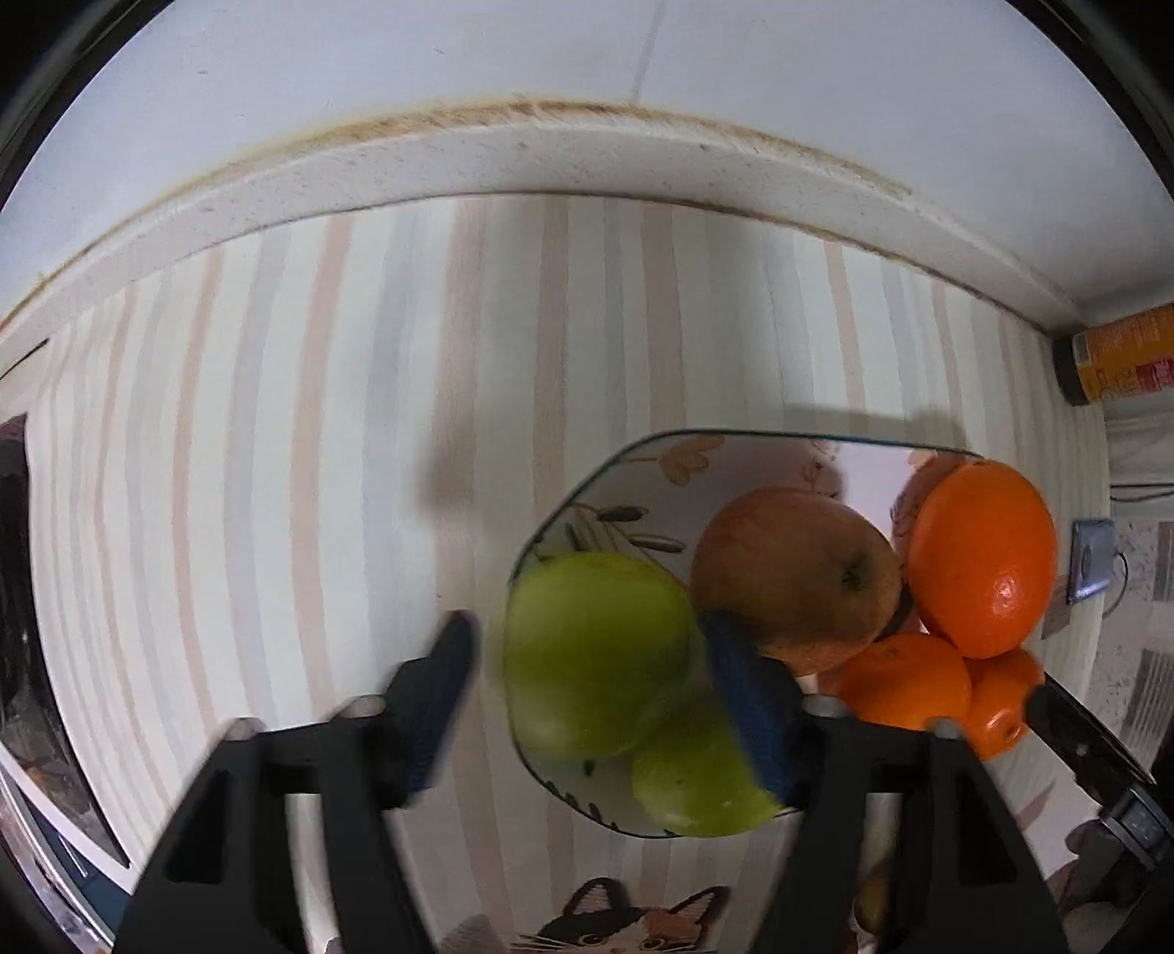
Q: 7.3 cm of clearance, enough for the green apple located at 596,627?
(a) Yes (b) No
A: (a) Yes
